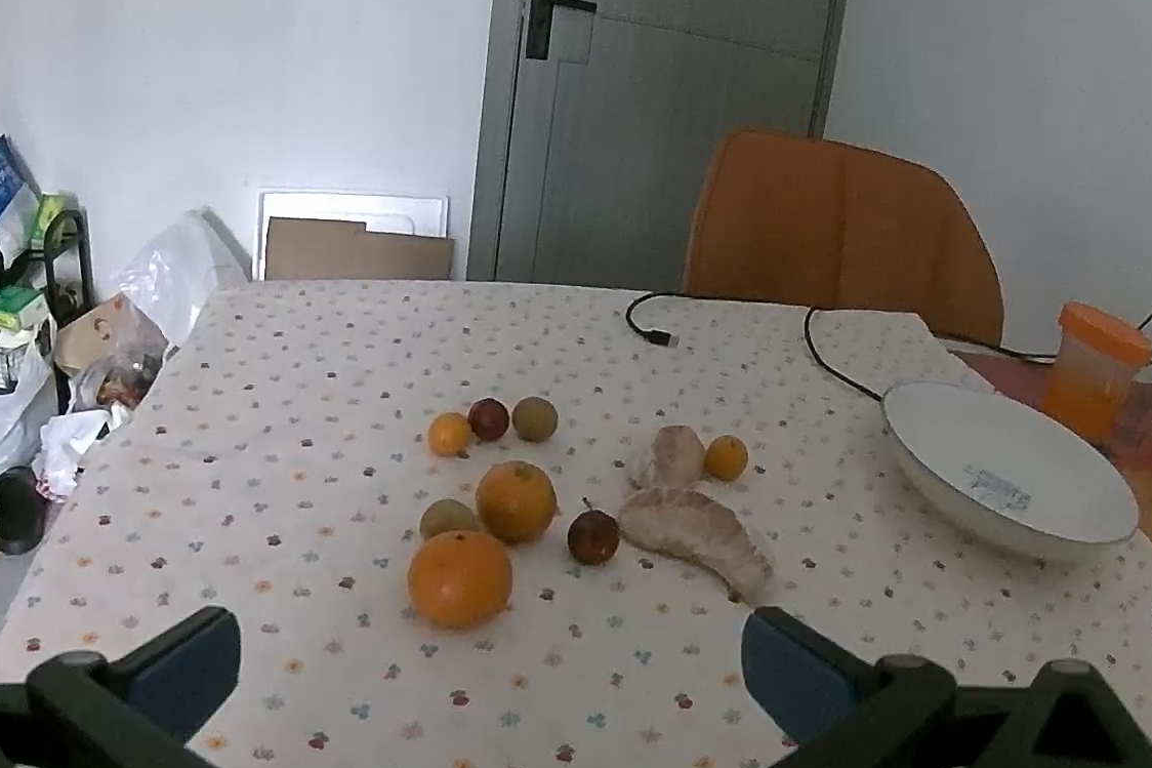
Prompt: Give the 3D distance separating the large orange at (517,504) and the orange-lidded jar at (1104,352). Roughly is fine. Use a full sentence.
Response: Taking depth into account, the large orange at (517,504) and the orange-lidded jar at (1104,352) are 56 centimeters apart.

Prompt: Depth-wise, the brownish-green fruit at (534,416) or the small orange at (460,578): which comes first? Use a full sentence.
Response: Between the brownish-green fruit at (534,416) and the small orange at (460,578), the one that comes first in depth is the small orange.

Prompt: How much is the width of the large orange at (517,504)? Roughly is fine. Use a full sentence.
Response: The true width of the large orange at (517,504) is 4 centimeters.

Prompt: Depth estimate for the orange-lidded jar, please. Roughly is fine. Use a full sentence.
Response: The depth of the orange-lidded jar is 52 centimeters.

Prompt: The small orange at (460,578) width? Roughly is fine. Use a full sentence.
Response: To grasp the small orange at (460,578), the gripper must open about 4 centimeters.

